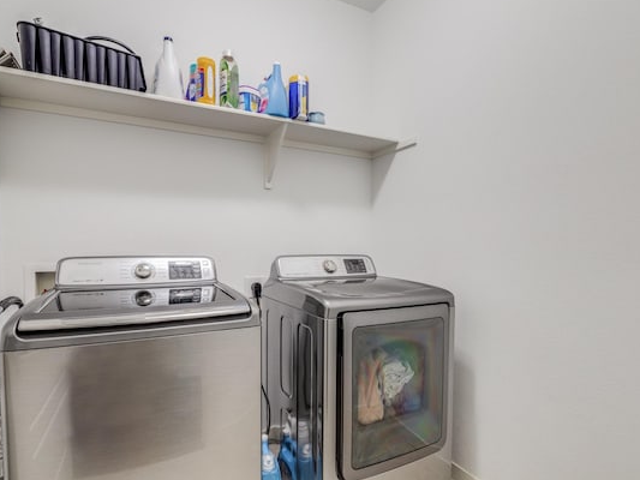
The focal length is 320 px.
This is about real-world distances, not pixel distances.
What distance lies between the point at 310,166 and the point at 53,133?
1.22m

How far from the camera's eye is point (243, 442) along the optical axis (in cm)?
94

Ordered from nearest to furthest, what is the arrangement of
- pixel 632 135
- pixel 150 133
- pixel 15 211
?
pixel 632 135 < pixel 15 211 < pixel 150 133

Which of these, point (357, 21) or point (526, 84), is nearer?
point (526, 84)

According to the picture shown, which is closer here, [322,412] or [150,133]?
[322,412]

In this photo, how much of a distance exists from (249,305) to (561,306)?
3.53 ft

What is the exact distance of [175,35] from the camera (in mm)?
1540

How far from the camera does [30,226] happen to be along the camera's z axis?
4.22 feet

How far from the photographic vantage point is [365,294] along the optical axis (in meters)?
1.20

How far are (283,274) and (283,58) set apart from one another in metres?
1.24

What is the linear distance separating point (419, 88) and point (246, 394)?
167 cm

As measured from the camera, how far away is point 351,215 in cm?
206

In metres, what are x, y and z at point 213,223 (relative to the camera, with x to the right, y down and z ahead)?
(-0.55, -0.08, 1.64)

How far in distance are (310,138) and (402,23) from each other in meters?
0.86

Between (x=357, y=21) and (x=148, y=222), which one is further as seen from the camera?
(x=357, y=21)

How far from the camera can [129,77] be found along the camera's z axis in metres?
1.25

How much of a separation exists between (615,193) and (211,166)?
160cm

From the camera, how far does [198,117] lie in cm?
146

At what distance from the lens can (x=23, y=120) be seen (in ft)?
4.16

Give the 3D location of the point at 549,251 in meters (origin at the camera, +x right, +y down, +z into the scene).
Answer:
(0.82, 0.04, 1.20)

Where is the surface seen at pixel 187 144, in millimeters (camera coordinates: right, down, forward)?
(-656, -472, 1577)

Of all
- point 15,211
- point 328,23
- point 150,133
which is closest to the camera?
point 15,211

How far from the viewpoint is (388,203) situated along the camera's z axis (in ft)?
6.46
